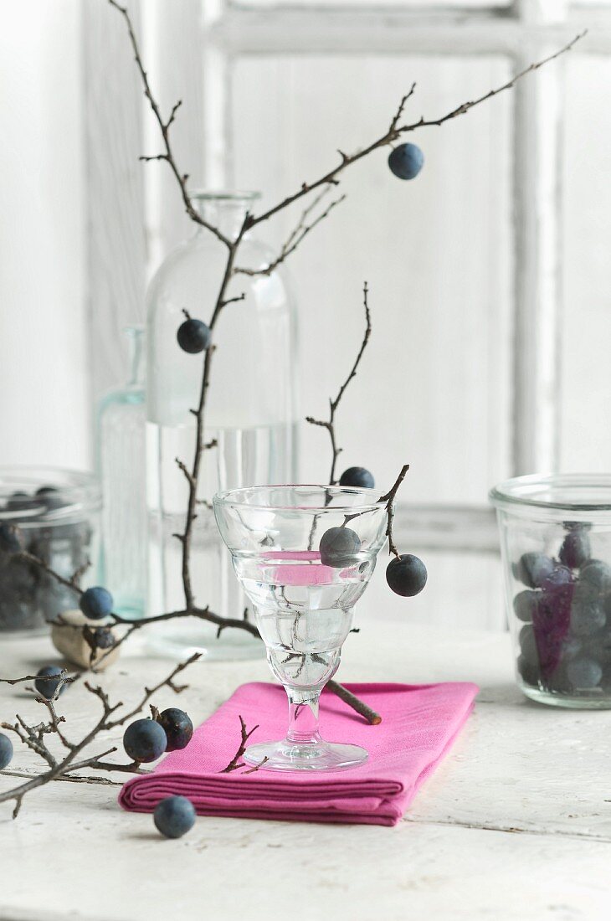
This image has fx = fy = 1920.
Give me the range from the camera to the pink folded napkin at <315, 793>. About 77.1 cm
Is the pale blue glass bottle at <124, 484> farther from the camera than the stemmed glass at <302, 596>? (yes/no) Yes
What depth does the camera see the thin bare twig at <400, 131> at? About 88.8 cm
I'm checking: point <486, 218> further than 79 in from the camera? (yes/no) No
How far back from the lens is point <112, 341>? About 137.3 cm
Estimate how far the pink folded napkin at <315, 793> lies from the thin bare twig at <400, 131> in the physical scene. About 31.1 cm
